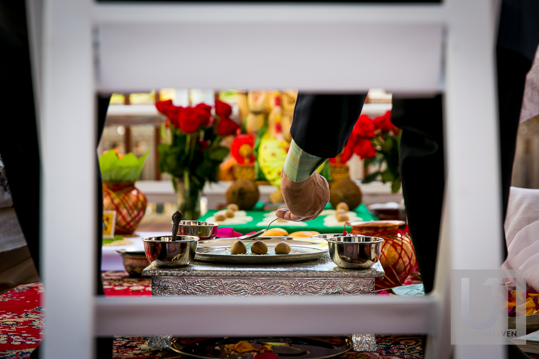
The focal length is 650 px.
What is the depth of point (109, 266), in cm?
182.5
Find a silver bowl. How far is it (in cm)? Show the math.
Location: (354, 251)
Opposite edges: (329, 250), (381, 251)
Apparent size = sqrt((381 - 329)^2 + (251 - 250)^2) = 52 px
Actual size ≈ 9.1 cm
Distance from the camera = focal length * actual size / apparent size = 650 * 9.1 / 52 = 113.8 cm
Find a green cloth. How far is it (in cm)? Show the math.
Location: (290, 229)
Opposite edges: (198, 219), (376, 218)
Apparent size = sqrt((376 - 198)^2 + (219 - 218)^2) = 178 px
Actual size ≈ 50.2 cm
Distance from the camera = focal length * actual size / apparent size = 650 * 50.2 / 178 = 183.3 cm
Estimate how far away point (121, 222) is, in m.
2.07
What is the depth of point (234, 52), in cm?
78.0
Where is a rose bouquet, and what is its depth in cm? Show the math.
Location: (194, 148)
Opposite edges: (184, 218), (200, 103)
Apparent size = sqrt((200 - 184)^2 + (218 - 103)^2) = 116 px
Actual size ≈ 41.9 cm
Distance from the camera = focal length * actual size / apparent size = 650 * 41.9 / 116 = 234.8 cm
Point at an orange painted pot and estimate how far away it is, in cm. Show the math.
Location: (390, 250)
Opposite edges: (376, 220), (404, 282)
Apparent size = sqrt((404 - 376)^2 + (282 - 220)^2) = 68 px
Actual size ≈ 14.8 cm
Distance from the camera = focal length * actual size / apparent size = 650 * 14.8 / 68 = 141.5 cm
